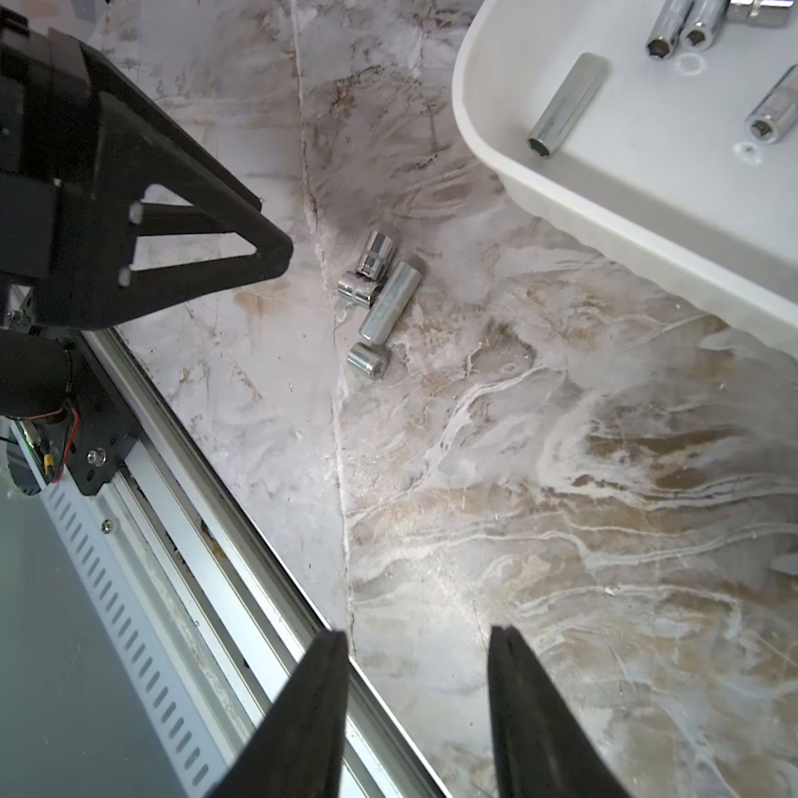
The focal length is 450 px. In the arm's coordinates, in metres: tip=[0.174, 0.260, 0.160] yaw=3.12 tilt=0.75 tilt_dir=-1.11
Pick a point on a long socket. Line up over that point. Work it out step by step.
Long socket: pixel (396, 294)
Spot straight below the gripper: (537, 557)
Error right in the image ≈ -0.073 m
Error up in the image ≈ 0.136 m
Image right, in the arm's axes = (cos(yaw), sin(yaw)) = (cos(3.12), sin(3.12)) = (-1.000, 0.022)
Image up, in the arm's axes = (-sin(yaw), cos(yaw)) = (-0.022, -1.000)
Move = error right × image right + error up × image up = -0.073 × (-1.000, 0.022) + 0.136 × (-0.022, -1.000) = (0.070, -0.138) m
Target = tip + move = (0.174, 0.260) + (0.070, -0.138) = (0.244, 0.122) m
Length of the move = √(0.070² + (-0.138)²) = 0.155 m
Lined up before the move (within 0.02 m)? 0.155 ≥ 0.02, so no
